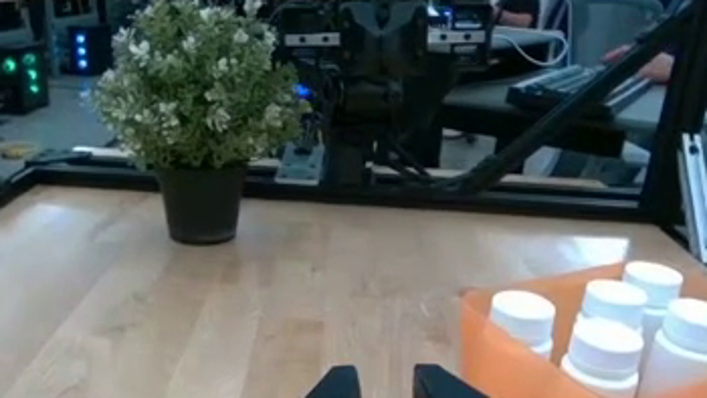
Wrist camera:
What's the z-distance of point x=108, y=1 from the camera? I need it in cm. -> 421.3 cm
how much behind point x=340, y=55 is point x=11, y=13
I need it in cm. -> 333.8 cm
is point x=546, y=196 behind point x=229, y=241 depth-wise -> yes
